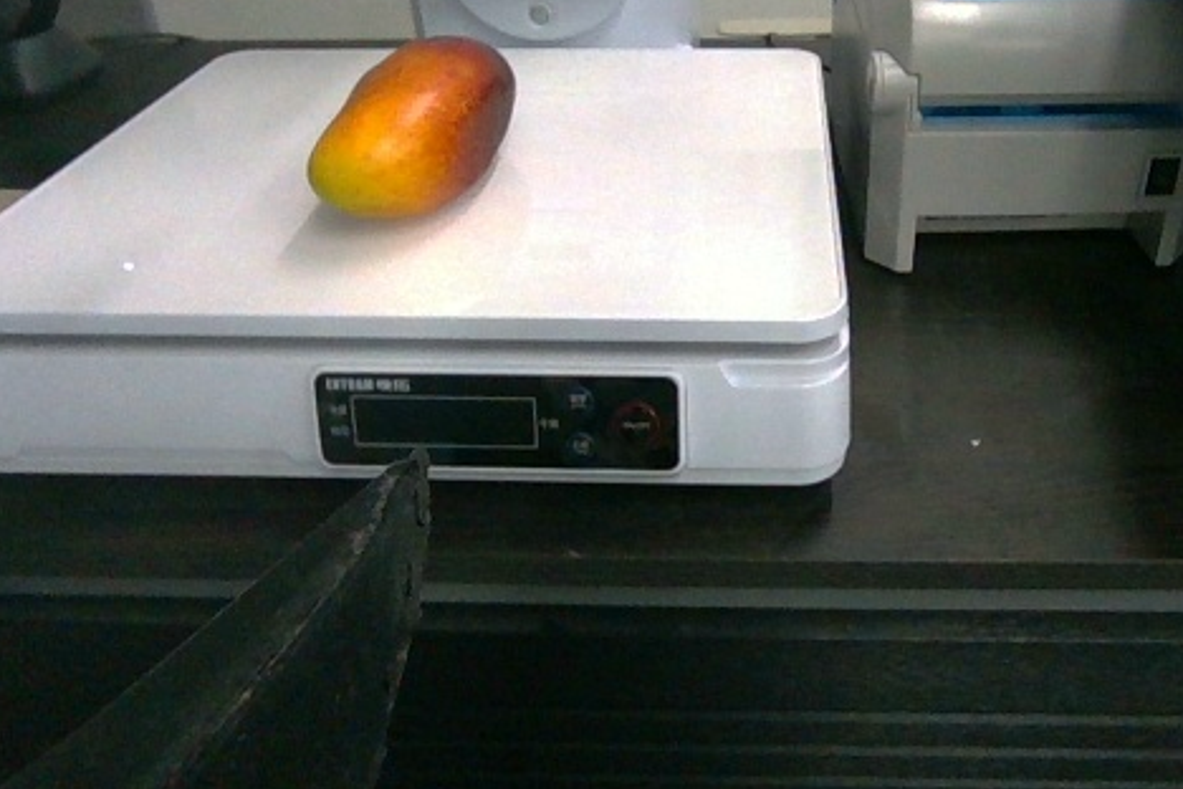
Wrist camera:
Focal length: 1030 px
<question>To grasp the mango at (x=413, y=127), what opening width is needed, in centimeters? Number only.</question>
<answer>6.0</answer>
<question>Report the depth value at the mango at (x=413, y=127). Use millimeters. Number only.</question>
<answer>396</answer>
